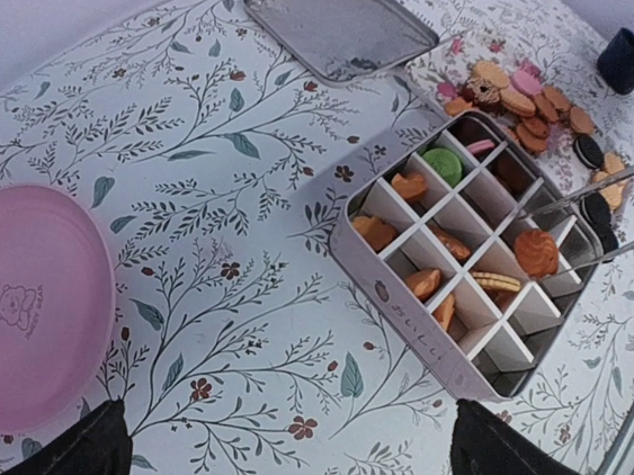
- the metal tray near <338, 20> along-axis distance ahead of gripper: 417 mm
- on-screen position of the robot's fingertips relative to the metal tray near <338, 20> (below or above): Below
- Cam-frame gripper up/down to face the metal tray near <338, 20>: Up
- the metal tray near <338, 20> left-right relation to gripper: Right
